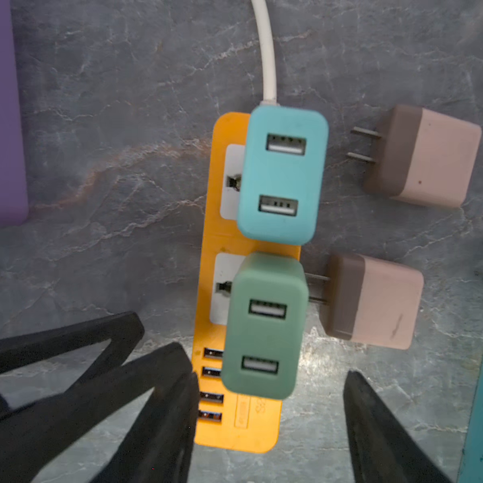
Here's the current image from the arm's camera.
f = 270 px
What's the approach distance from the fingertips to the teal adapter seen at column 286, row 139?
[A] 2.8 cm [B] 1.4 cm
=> A
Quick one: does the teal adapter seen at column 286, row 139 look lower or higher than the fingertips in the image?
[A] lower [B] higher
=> B
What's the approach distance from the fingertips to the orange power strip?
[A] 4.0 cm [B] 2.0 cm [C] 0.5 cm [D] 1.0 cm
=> B
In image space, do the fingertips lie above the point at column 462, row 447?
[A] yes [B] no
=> A
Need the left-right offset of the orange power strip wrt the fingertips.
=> left 1.1 cm
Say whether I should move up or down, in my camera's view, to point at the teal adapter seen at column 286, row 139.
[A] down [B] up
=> B
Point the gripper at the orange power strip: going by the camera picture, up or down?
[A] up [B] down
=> B
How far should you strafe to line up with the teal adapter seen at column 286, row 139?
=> right 0.6 cm
